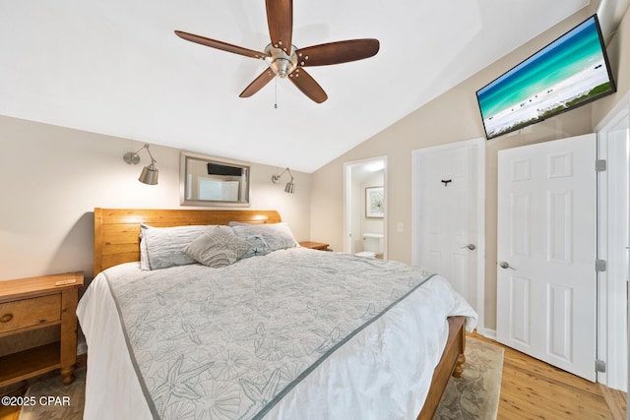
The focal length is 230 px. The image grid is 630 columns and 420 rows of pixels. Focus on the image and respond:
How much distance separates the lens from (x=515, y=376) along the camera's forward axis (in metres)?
1.94

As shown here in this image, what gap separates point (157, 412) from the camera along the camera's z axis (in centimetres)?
62

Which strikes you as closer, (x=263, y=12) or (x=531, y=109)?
(x=263, y=12)

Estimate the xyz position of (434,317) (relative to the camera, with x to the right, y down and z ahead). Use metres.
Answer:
(0.73, 0.65, 1.43)

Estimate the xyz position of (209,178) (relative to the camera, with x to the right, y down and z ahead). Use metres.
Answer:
(-1.35, -0.40, 3.00)

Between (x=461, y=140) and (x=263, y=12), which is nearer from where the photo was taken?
(x=263, y=12)

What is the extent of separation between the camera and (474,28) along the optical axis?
6.81 ft

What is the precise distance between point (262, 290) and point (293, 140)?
231 cm

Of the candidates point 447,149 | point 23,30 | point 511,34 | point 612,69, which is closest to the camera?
point 23,30

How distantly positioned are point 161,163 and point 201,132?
0.57 metres

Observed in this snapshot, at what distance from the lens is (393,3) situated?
1.72 m

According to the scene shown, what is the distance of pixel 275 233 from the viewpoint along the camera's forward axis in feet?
9.96

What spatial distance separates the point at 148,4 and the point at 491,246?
3550mm

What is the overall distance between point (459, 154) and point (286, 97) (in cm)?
212

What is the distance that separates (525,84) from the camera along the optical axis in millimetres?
2043

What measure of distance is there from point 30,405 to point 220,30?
2.94 metres

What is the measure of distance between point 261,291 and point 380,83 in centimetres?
240

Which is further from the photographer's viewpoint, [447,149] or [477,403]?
[447,149]

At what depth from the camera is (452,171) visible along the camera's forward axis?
2.85m

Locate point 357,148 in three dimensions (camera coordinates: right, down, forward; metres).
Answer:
(0.69, -1.00, 3.78)

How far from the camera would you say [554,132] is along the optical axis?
7.16 ft

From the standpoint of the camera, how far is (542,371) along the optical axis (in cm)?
199

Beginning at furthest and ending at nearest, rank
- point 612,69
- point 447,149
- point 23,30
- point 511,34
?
1. point 447,149
2. point 511,34
3. point 612,69
4. point 23,30
